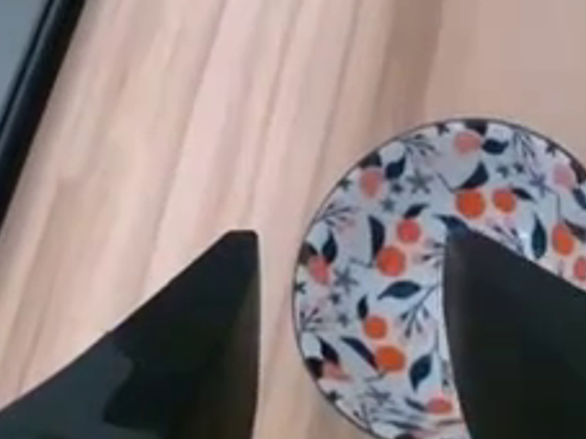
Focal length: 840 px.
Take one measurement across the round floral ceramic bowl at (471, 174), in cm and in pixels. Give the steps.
Actual size ≈ 12.0 cm
Opposite edges: (324, 393), (569, 152)
Size in the image = √((569 − 324)² + (393 − 152)²) = 344 px
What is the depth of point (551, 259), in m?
0.316
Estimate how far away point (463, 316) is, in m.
0.096
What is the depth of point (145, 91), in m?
0.509
